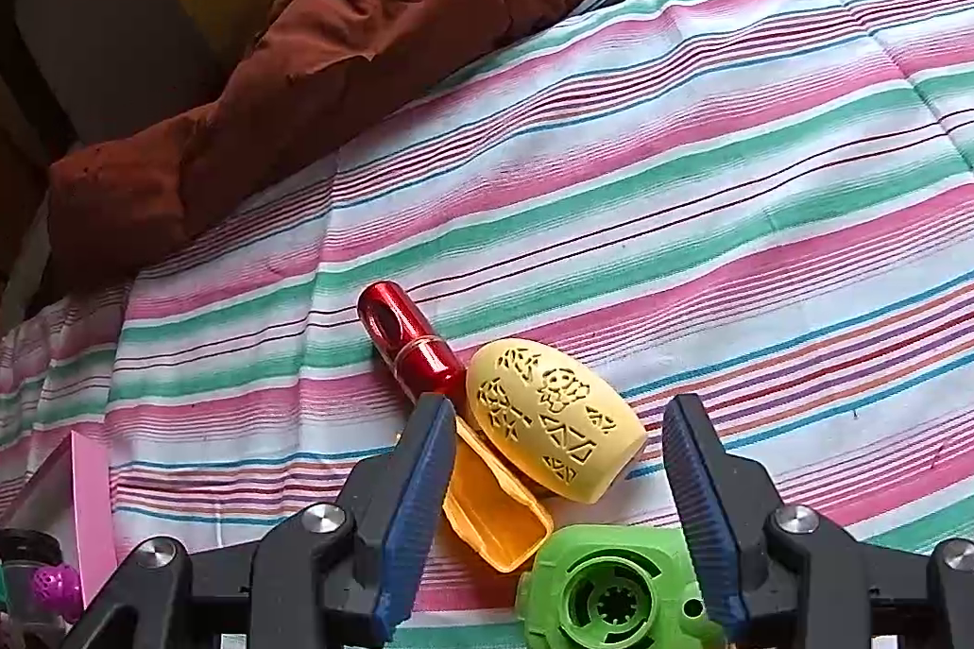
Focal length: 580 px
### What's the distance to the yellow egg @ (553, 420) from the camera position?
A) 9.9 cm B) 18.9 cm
B

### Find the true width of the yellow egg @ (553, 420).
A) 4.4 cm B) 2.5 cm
A

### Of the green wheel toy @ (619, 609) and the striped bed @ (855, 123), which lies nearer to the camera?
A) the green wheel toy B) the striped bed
A

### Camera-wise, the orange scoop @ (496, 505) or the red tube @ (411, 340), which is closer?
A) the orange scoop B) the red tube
A

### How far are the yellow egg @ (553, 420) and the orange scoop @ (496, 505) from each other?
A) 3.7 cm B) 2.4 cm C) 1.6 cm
A

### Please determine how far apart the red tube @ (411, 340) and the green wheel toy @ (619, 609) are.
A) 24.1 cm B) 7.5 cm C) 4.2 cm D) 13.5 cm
D

